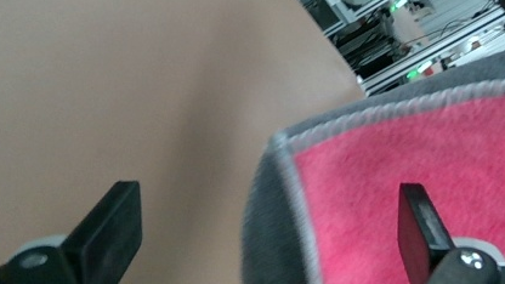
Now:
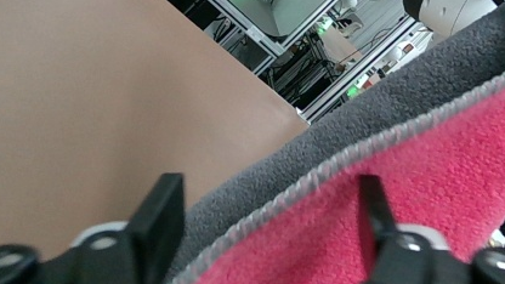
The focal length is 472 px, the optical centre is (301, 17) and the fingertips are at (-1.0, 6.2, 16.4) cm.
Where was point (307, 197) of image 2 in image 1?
[435, 112]
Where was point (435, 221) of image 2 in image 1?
out of view
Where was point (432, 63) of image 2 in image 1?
out of view
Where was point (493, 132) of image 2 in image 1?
out of view
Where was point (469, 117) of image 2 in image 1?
out of view
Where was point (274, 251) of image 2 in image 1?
[387, 156]
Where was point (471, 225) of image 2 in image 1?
out of view
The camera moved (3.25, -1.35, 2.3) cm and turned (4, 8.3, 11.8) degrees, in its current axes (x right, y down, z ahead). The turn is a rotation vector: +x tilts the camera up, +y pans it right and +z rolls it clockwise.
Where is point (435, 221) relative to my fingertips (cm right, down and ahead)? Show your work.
Same point in image 1: out of view, so can't triangulate
Estimated depth: about 16.1 cm
Right of the camera = (x - centre x) * depth / focal length = (435 - 301) * 16.1 / 472 = 4.6 cm
Down from the camera = (y - centre y) * depth / focal length = (221 - 17) * 16.1 / 472 = 7.0 cm
Offset = (right, down, depth) - fingertips = (4.6, 7.0, 16.1) - (-1.0, 6.2, 16.4) = (5.6, 0.8, -0.3) cm
Between the fingers? no
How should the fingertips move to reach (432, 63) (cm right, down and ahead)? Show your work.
Same point in image 1: out of view, so can't triangulate
Estimated depth: about 18.0 cm
Right of the camera = (x - centre x) * depth / focal length = (432 - 301) * 18.0 / 472 = 5.0 cm
Down from the camera = (y - centre y) * depth / focal length = (63 - 17) * 18.0 / 472 = 1.8 cm
Offset = (right, down, depth) - fingertips = (5.0, 1.8, 18.0) - (-1.0, 6.2, 16.4) = (6.0, -4.4, 1.6) cm
Between the fingers? no
